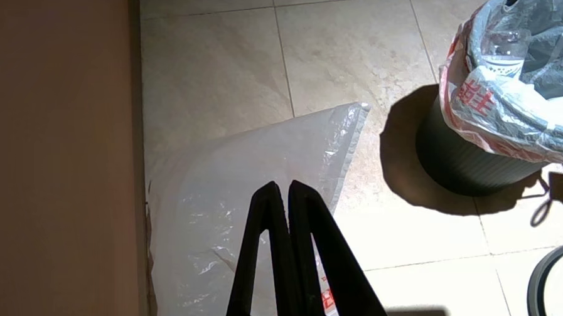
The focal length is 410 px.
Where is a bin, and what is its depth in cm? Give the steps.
Position in the image: (452, 162)
Endpoints: (418, 126), (509, 185)
Apparent span = √((509 − 418)² + (185 − 126)²) = 108 px
Physical span ≈ 18.6 cm
Depth = focal length × physical span / apparent span = 410 × 18.6 / 108 = 70.6 cm
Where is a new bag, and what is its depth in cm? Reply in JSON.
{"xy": [229, 233], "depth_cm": 48.0}
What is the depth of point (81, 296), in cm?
38.5
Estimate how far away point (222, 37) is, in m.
0.91
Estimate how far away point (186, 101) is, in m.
0.85
